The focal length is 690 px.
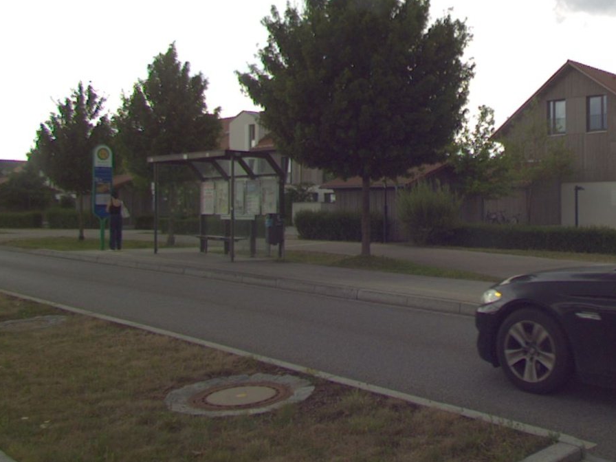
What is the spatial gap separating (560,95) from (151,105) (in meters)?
26.5

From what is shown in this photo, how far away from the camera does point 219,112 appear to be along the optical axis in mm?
24592

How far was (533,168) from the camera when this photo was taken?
117 feet

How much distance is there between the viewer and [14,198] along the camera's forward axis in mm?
62839

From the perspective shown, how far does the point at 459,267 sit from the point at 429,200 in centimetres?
629

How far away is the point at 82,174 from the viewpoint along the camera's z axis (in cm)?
2932

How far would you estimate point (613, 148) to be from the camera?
123 ft

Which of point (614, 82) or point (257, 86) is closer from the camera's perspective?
point (257, 86)

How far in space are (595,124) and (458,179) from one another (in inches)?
612

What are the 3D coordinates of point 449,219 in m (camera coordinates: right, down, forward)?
(4.45, -0.33, 21.23)

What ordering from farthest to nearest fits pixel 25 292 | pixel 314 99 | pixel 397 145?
pixel 397 145 → pixel 314 99 → pixel 25 292

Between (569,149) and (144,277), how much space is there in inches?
1250

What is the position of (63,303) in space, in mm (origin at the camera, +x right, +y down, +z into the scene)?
(-3473, 1001, 10830)

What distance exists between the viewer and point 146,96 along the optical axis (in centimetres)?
2385

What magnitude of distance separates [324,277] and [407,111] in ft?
12.8

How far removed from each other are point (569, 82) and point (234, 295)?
1347 inches

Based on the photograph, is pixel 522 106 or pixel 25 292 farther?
pixel 522 106

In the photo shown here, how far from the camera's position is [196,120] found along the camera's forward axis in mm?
24299

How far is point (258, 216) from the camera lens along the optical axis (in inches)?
714

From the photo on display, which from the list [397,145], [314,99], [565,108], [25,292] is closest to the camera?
[25,292]

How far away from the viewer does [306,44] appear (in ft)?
44.9

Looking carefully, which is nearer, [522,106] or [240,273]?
[240,273]

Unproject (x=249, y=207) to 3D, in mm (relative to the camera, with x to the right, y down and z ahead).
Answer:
(-1457, -587, 18202)
